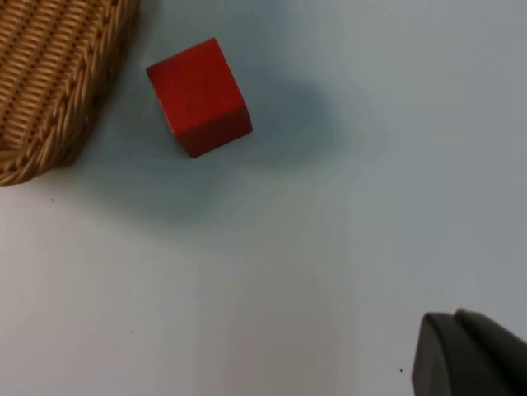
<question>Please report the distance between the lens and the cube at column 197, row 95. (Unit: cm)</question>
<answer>30.7 cm.</answer>
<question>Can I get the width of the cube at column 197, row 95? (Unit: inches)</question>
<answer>Around 1.9 in across.</answer>
